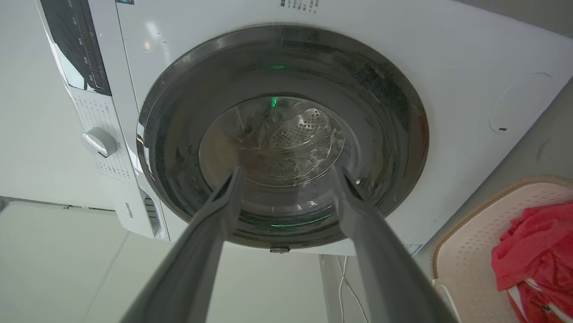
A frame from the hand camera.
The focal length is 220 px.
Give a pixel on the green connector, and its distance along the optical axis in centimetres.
I can't see the green connector here.
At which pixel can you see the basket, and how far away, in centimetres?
(465, 256), 44.4 cm
